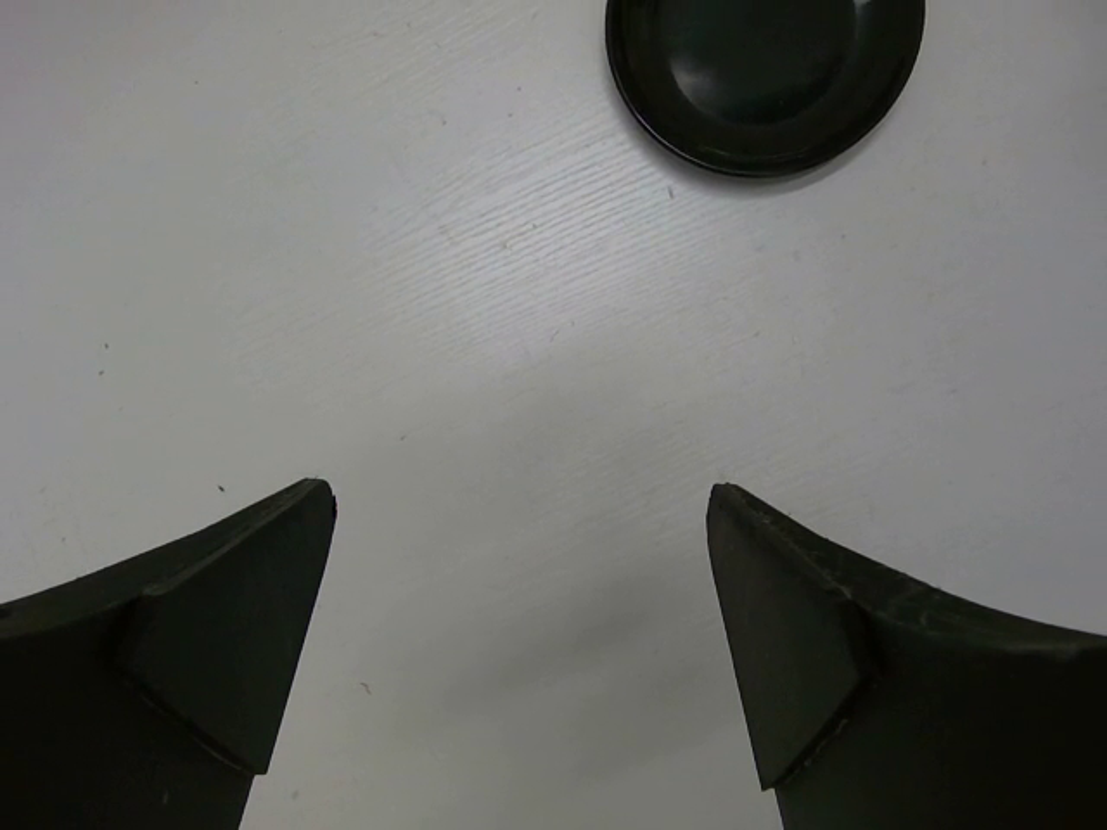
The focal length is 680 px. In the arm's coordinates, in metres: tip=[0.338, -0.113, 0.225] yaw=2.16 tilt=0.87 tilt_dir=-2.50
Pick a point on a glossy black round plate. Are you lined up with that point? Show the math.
Glossy black round plate: at (751, 87)
Spot straight below the gripper: (559, 445)
Error right in the picture ≈ 0.096 m
Error up in the picture ≈ 0.179 m
Picture right, in the arm's axes = (cos(yaw), sin(yaw)) = (cos(2.16), sin(2.16)) = (-0.556, 0.831)
Picture up, in the arm's axes = (-sin(yaw), cos(yaw)) = (-0.831, -0.556)
Move = error right · picture right + error up · picture up = 0.096 · (-0.556, 0.831) + 0.179 · (-0.831, -0.556) = (-0.202, -0.020) m
Goal = tip + move = (0.338, -0.113) + (-0.202, -0.020) = (0.136, -0.133) m
Length of the move = √((-0.202)² + (-0.020)²) = 0.203 m
Lined up (within 0.02 m)? 0.203 ≥ 0.02, so no
